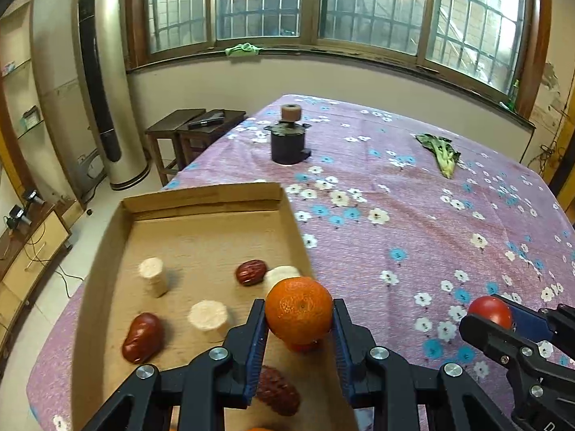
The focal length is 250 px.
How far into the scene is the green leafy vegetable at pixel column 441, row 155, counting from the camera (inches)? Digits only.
17.1

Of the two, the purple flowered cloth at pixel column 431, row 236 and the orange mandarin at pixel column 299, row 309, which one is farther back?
purple flowered cloth

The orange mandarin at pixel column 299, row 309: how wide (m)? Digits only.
0.030

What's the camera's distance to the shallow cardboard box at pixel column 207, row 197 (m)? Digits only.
0.276

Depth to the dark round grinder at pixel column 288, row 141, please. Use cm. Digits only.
36.3

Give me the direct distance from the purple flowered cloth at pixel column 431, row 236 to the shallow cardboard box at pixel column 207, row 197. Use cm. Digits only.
28.8

